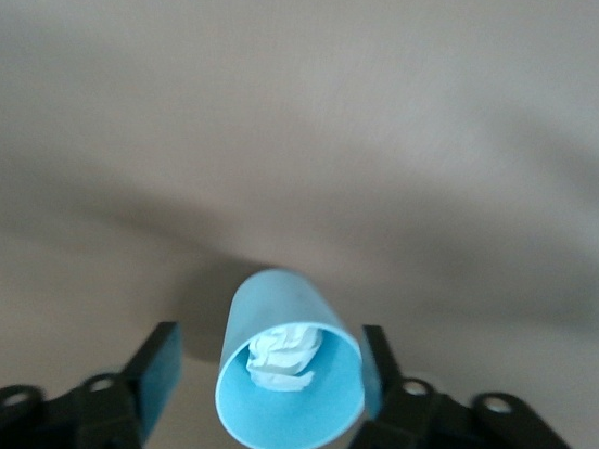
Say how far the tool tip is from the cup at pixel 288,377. 77 millimeters
